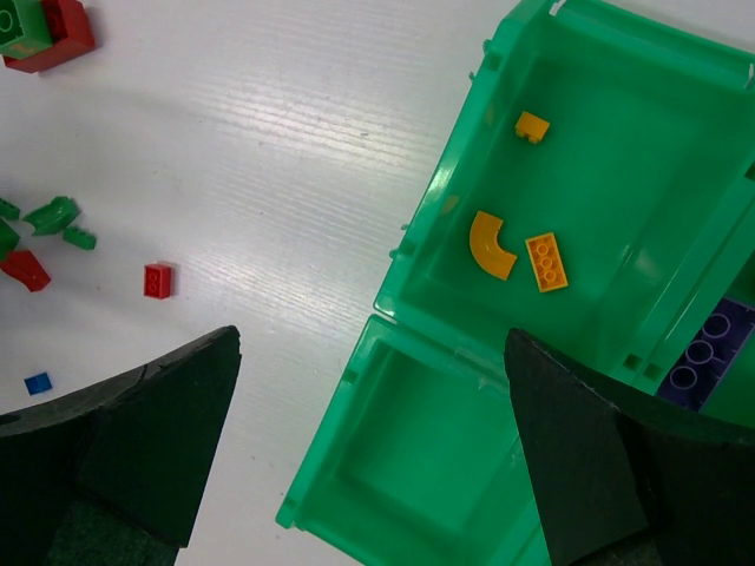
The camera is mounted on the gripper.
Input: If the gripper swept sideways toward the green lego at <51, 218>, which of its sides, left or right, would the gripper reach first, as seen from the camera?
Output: Right.
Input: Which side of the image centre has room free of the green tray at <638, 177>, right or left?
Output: Left.
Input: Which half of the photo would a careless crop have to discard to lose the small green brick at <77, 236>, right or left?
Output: Left.
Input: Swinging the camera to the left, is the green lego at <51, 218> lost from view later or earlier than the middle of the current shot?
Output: Later.
